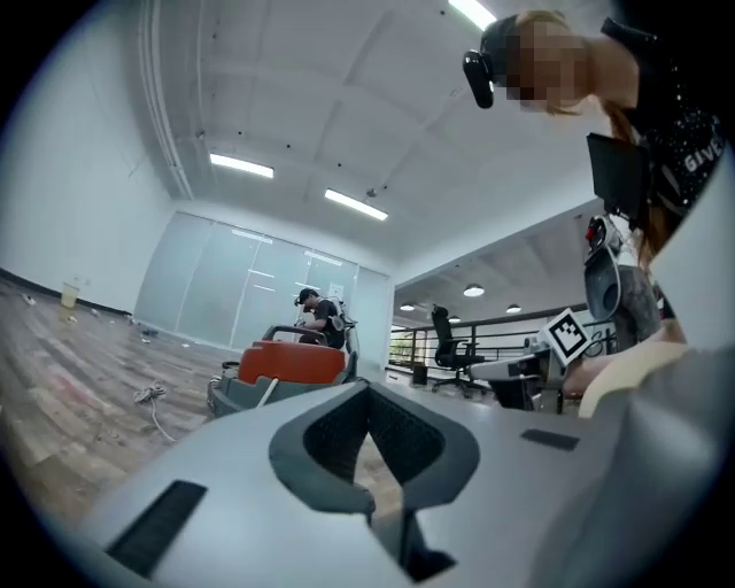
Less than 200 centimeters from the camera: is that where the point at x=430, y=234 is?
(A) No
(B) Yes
(A) No

